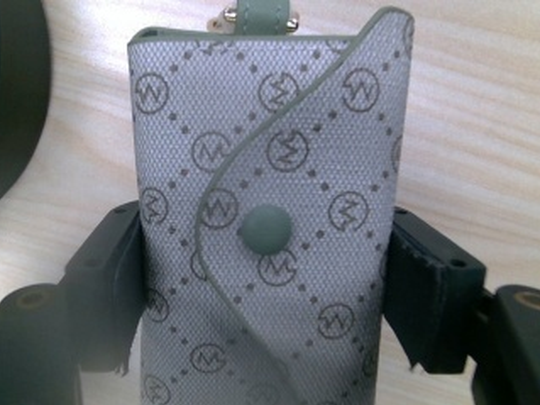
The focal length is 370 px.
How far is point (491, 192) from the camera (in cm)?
13.9
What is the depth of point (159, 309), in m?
0.083
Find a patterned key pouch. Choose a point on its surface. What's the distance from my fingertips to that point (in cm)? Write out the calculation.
Where the fingertips would meet: at (251, 224), depth ≈ 11.2 cm
Patterned key pouch: at (270, 110), depth ≈ 7.2 cm
Forward = object depth − fingertip depth = 7.2 − 11.2 = -4.0 cm
Right of the fingertips ≈ 0.0 cm
Down from the fingertips ≈ -2.4 cm
Straight-line distance = √(forward² + right² + down²) = √((-4.0)² + 0.0² + (-2.4)²) = 4.7 cm
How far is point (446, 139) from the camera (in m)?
0.136
